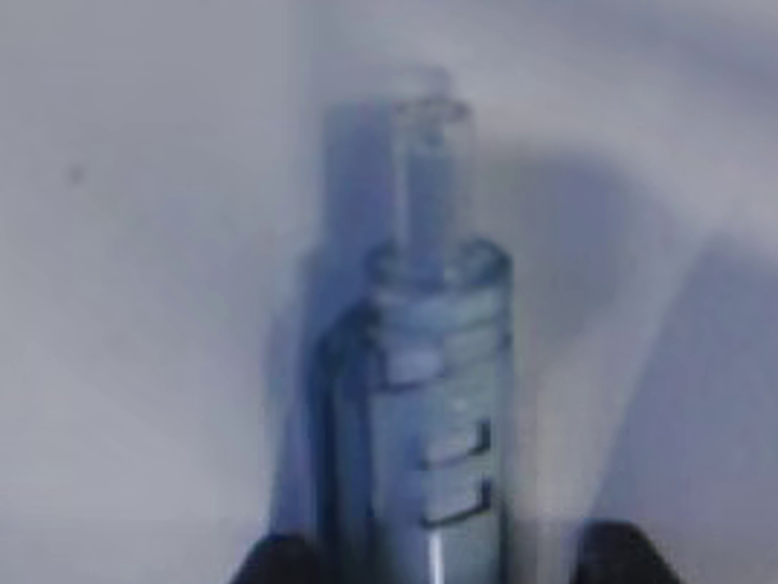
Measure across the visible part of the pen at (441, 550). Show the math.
True span ≈ 1.4 cm
Endpoints: (327, 551), (509, 550)
Apparent span = √((509 − 327)² + (551 − 550)²) = 182 px
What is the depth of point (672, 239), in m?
0.104
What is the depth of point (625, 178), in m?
0.103
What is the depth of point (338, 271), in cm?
10.6
